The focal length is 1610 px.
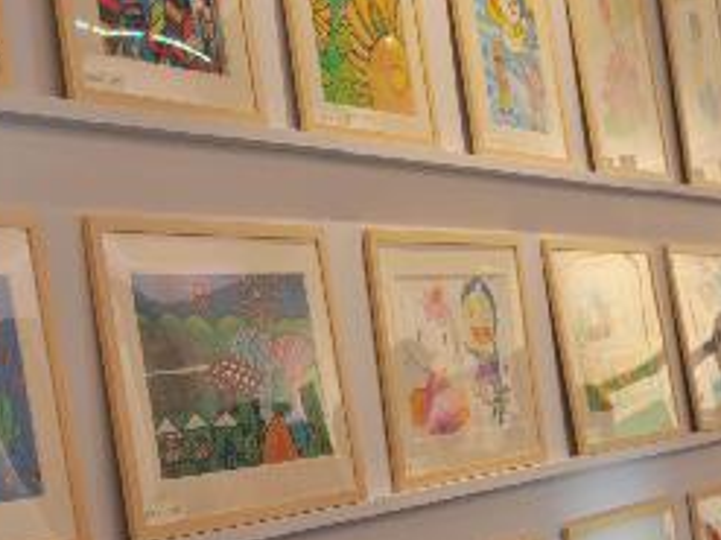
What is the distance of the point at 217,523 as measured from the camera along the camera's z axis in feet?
7.01

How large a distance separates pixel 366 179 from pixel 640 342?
945 millimetres

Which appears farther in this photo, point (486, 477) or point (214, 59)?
point (486, 477)

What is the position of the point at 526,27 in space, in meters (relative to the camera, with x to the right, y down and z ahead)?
(0.31, -0.45, 2.97)

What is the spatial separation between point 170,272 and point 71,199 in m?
0.17

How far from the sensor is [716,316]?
3.54 meters

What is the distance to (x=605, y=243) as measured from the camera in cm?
313

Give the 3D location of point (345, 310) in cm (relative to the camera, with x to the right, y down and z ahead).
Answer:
(-2, 6, 245)

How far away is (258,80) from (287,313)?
331 millimetres

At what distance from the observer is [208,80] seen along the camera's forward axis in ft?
7.28

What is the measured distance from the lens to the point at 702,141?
3.57 metres

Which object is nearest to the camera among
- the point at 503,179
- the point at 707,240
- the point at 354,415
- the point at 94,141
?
the point at 94,141

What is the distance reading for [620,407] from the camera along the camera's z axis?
312 cm

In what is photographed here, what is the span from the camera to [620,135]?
3.23 metres

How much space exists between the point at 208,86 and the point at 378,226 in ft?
1.37

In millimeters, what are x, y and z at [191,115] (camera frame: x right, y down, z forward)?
(-220, -203, 2173)

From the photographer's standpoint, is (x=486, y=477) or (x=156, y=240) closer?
(x=156, y=240)

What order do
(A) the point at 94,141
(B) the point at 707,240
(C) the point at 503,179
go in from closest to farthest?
1. (A) the point at 94,141
2. (C) the point at 503,179
3. (B) the point at 707,240

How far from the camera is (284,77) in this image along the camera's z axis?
2.37 m

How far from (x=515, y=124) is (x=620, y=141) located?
16.6 inches

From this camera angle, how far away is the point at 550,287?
2939 mm

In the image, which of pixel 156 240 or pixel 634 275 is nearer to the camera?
pixel 156 240

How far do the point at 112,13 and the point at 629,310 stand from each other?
1455 mm
